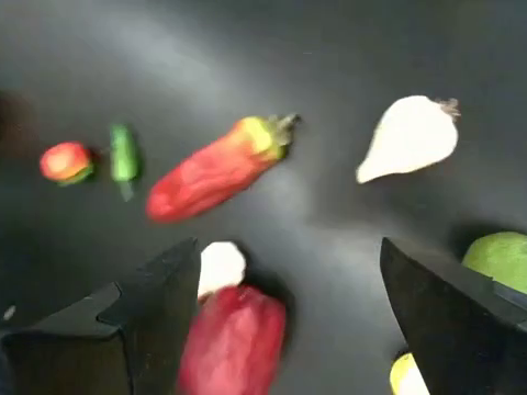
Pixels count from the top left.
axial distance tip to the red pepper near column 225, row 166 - 14.2cm.
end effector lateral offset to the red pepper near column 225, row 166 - Left 3.9cm.
